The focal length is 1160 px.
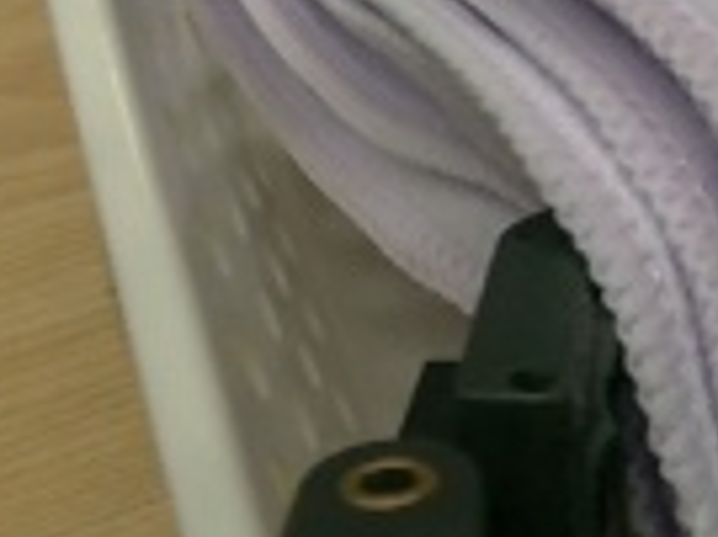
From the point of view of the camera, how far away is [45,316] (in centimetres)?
21.8

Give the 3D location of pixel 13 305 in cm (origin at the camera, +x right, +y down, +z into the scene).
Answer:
(-5.8, 0.6, 22.1)

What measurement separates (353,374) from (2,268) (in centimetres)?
7.2

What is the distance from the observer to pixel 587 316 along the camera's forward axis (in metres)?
0.086

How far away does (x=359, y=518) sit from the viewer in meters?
0.070

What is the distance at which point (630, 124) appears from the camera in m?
0.097

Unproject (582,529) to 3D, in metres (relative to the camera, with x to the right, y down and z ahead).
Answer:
(0.015, 0.018, 0.077)

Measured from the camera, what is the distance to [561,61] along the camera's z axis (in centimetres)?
10.5

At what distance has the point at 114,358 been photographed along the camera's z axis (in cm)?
21.1

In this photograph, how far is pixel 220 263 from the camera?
141mm

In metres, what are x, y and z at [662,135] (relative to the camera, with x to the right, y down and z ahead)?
(0.026, -0.012, 0.097)

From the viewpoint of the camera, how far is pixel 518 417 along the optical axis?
76 mm

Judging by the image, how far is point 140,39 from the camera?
0.146m

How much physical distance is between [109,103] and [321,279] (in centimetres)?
7.5
